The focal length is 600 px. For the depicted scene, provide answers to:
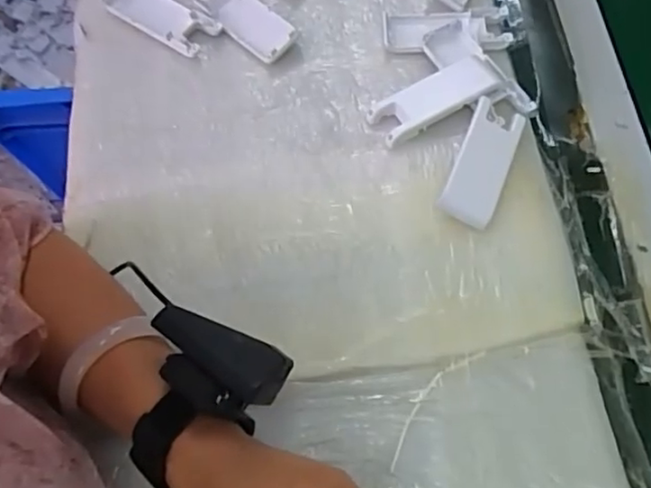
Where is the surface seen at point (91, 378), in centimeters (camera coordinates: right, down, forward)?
(-12.5, 7.2, 32.8)

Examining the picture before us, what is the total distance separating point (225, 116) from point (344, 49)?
4.56 inches

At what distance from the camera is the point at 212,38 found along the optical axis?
516mm

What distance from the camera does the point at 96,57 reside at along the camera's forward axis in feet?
1.686

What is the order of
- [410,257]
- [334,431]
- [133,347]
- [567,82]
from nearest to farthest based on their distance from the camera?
[133,347], [334,431], [410,257], [567,82]

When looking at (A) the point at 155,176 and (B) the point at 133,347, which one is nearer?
(B) the point at 133,347

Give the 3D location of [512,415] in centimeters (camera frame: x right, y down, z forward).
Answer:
(11.7, 10.7, 36.8)

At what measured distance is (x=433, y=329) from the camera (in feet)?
1.289

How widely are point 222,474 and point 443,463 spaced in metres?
0.149

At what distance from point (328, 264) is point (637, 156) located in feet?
0.845

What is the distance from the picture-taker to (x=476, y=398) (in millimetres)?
374

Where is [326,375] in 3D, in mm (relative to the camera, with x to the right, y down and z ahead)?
(1, 85, 385)

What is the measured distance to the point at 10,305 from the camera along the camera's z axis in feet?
0.902

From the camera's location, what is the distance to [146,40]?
514mm

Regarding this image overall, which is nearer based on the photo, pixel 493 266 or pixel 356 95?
pixel 493 266

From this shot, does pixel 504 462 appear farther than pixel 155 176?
No

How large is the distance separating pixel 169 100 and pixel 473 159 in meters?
0.248

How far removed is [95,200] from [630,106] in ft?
1.396

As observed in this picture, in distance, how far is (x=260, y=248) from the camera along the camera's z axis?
423 millimetres

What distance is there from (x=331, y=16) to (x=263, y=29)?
6.1cm

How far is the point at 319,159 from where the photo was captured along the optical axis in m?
0.453

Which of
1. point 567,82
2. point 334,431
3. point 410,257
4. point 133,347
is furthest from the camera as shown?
point 567,82

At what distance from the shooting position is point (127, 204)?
44.6 cm
